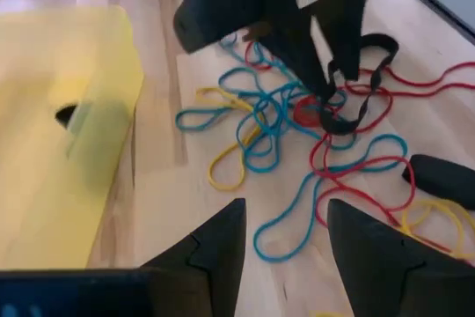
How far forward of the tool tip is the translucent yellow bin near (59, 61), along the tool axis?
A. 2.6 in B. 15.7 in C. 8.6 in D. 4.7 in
C
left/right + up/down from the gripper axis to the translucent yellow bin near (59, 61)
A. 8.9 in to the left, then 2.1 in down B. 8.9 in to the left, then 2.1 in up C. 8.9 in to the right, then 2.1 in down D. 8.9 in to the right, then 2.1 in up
B
